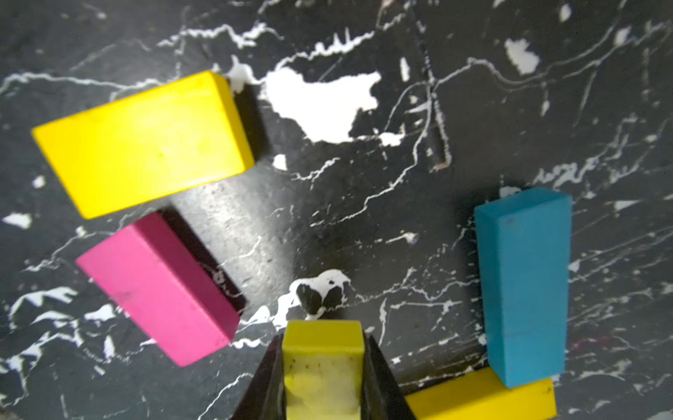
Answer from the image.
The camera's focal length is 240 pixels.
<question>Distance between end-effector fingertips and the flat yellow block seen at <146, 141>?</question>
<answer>9cm</answer>
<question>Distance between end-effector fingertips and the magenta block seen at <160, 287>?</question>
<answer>7cm</answer>
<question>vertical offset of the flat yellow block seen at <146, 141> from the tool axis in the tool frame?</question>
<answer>up 7cm</answer>
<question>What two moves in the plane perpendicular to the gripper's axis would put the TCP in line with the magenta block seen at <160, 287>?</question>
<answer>left 7cm, up 2cm</answer>
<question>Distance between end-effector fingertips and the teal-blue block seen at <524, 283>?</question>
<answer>9cm</answer>
